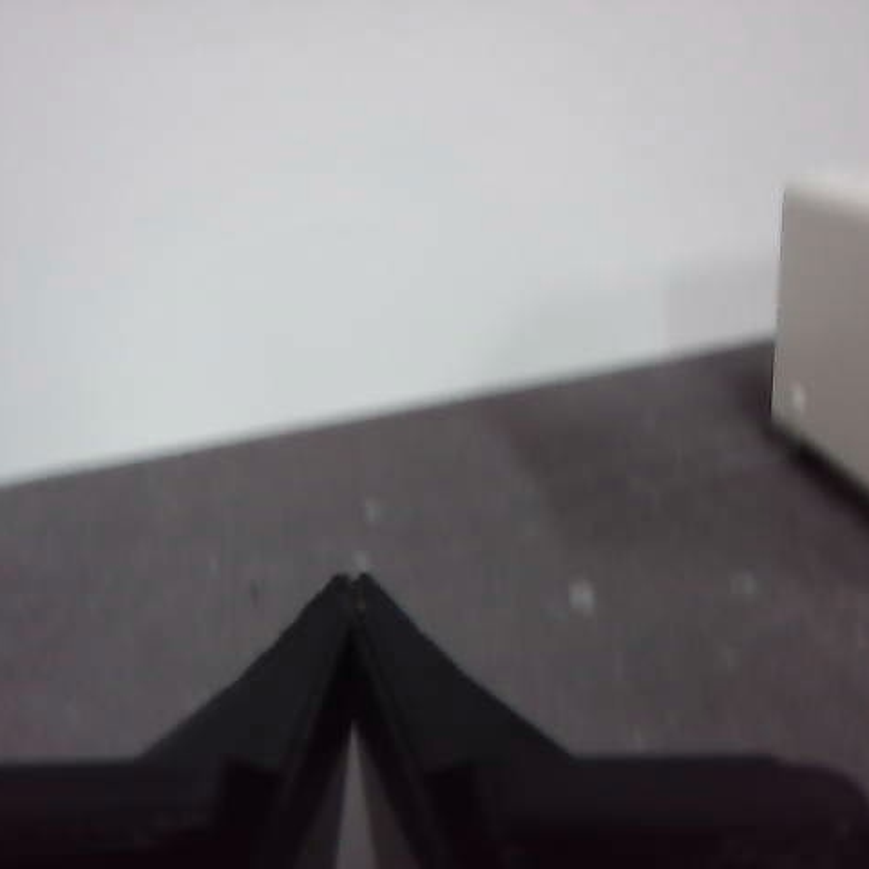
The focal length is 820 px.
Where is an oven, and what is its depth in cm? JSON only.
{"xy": [851, 346], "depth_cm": 48.5}
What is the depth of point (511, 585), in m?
0.518
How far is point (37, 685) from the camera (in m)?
0.514
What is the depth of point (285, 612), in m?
0.534
